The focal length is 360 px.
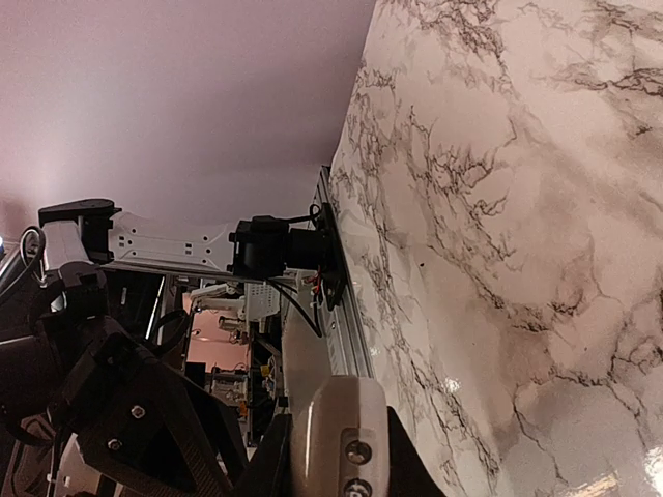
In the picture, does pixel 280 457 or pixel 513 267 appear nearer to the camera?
pixel 280 457

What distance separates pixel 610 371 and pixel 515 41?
0.611ft

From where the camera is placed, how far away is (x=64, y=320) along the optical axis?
215 millimetres

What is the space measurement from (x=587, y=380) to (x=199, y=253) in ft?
1.536

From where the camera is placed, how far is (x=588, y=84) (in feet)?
0.396

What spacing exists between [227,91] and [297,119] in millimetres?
139

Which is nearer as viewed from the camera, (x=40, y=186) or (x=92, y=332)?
(x=92, y=332)

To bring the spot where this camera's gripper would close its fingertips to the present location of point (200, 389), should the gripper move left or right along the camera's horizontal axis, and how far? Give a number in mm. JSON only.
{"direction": "left", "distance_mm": 70}

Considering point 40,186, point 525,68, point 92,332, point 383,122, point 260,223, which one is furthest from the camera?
point 40,186

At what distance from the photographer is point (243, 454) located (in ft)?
0.502

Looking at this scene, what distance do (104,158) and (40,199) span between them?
22.5 cm

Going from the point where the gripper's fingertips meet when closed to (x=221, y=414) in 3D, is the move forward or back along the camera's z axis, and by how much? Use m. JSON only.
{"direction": "forward", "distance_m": 0.079}

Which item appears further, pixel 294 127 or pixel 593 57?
pixel 294 127

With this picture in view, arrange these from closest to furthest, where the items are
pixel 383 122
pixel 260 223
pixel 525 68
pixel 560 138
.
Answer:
pixel 560 138 < pixel 525 68 < pixel 383 122 < pixel 260 223

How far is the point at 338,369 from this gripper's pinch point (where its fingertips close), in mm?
376

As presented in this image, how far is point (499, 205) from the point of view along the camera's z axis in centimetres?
18.8

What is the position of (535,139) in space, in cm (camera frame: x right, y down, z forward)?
(11.2, -5.6, 16.0)

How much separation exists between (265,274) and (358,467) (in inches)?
17.85

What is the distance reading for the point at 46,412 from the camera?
0.165m

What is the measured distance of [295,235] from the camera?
52.6cm

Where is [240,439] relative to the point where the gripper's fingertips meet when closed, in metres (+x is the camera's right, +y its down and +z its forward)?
(-0.045, 0.048, 0.068)

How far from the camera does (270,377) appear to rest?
241.9cm

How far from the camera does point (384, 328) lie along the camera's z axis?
0.331 m

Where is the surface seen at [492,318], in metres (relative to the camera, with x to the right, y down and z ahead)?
(0.096, 0.041, 0.184)

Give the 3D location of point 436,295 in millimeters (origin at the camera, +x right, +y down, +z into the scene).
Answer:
(82, 36, 248)

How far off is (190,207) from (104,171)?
8.14 inches

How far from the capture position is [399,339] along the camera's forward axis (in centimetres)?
29.6
